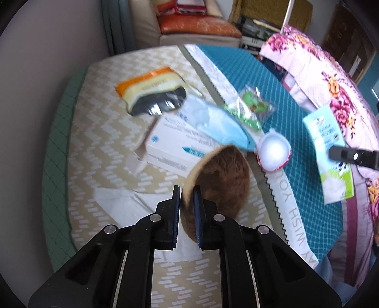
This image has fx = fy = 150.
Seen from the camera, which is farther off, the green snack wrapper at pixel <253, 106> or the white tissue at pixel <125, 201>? green snack wrapper
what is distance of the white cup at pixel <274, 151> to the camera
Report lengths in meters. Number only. 0.185
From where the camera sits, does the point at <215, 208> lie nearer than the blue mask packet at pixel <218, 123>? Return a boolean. True
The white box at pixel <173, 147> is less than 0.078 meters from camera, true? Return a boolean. False
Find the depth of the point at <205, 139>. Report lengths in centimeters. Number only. 19.3
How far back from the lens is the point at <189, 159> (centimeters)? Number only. 17.8
